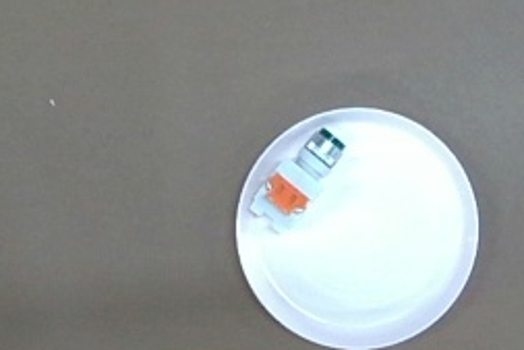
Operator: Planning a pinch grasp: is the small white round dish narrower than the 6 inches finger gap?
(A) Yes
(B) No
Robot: B
